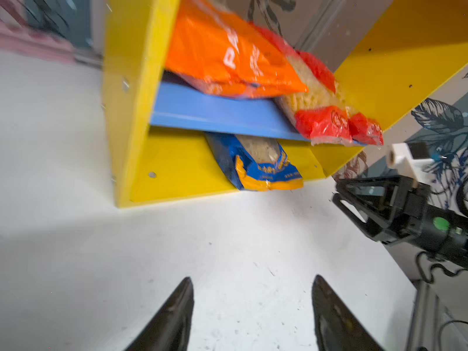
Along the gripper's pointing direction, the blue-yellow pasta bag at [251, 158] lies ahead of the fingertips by 22 cm.
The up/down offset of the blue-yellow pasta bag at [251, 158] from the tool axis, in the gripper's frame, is 3 cm down.
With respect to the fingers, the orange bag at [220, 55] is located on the left.
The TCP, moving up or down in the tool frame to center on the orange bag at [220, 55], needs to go 10 cm up.
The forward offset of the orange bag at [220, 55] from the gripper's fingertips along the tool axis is 15 cm.
